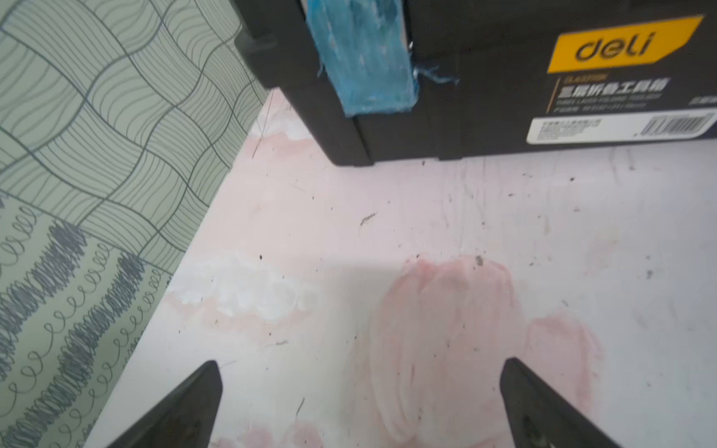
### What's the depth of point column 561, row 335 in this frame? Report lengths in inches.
about 5.5 in

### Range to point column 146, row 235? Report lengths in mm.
about 296 mm

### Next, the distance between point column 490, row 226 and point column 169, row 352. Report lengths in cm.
about 24.8 cm

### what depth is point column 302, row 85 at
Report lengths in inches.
about 6.7 in

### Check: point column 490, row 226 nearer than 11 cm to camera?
no

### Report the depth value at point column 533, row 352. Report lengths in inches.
about 5.5 in

